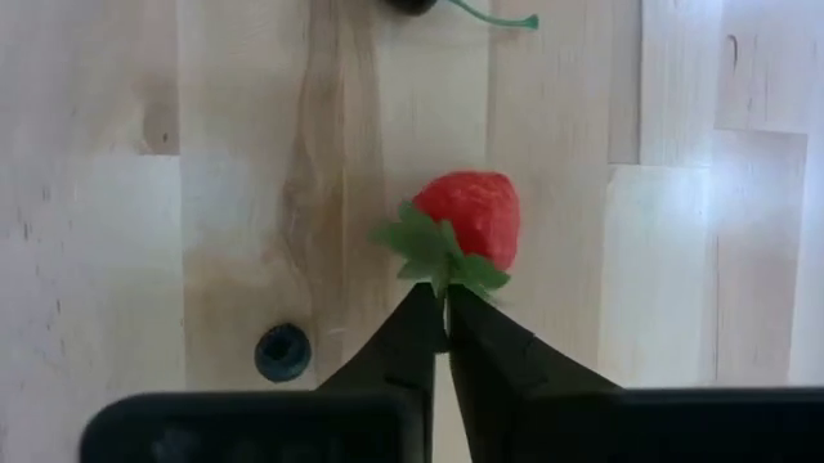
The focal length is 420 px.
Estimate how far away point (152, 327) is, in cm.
11.5
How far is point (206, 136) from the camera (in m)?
0.11
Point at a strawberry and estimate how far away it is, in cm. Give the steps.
Location: (453, 232)
Endpoints: (404, 277), (517, 199)
Size in the image = √((517 - 404)² + (277 - 199)²) = 137 px
True size ≈ 4.2 cm
Distance from the camera = focal length × true size / size in the image = 420 × 4.2 / 137 = 12.9 cm
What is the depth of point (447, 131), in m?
0.13
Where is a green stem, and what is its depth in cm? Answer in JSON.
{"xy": [528, 23], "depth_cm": 13.3}
